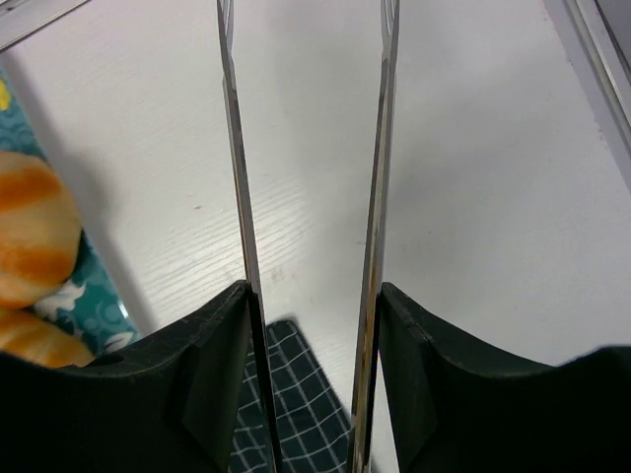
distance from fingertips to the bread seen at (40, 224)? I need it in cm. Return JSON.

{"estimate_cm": 19.0}

